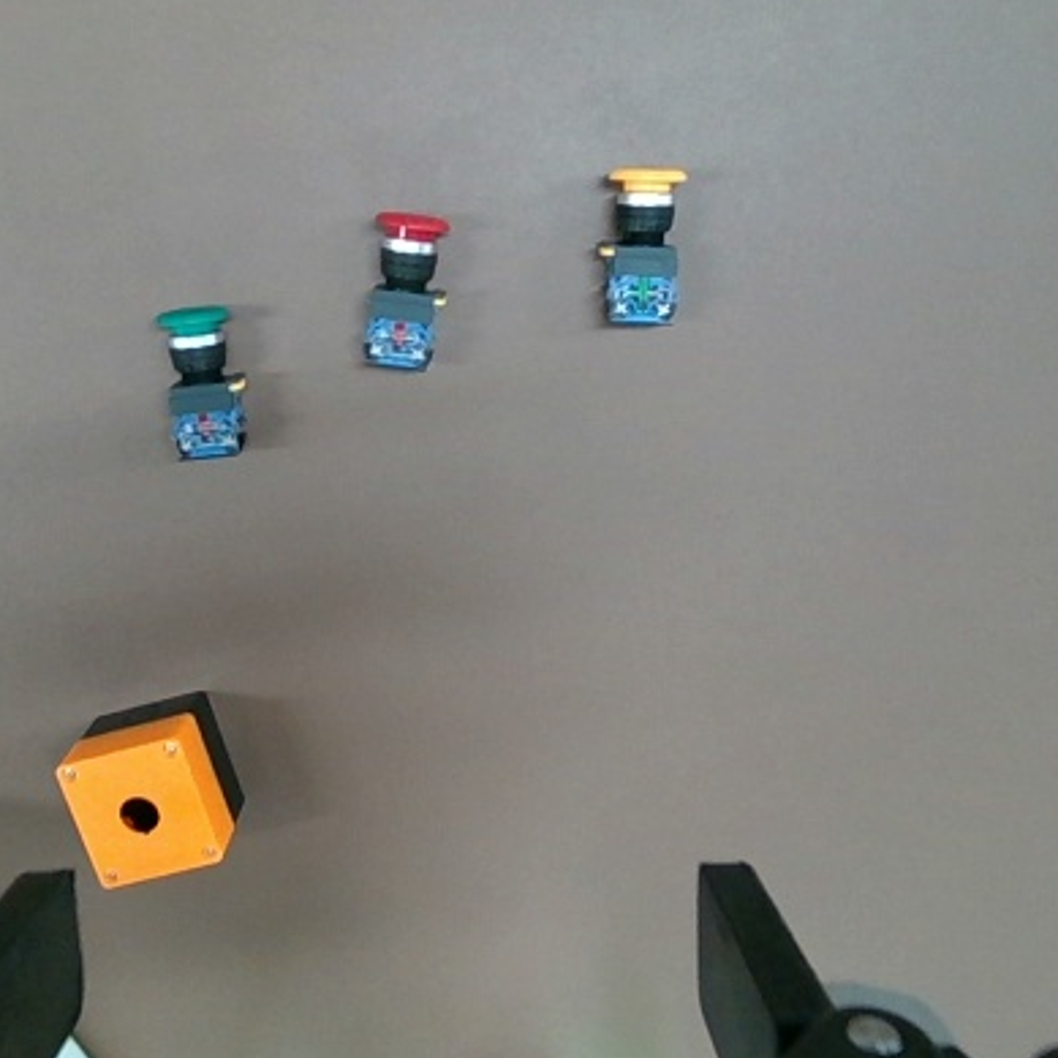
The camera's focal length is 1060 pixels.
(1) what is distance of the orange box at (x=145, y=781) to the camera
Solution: ~57 cm
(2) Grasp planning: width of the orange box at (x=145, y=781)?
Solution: ~9 cm
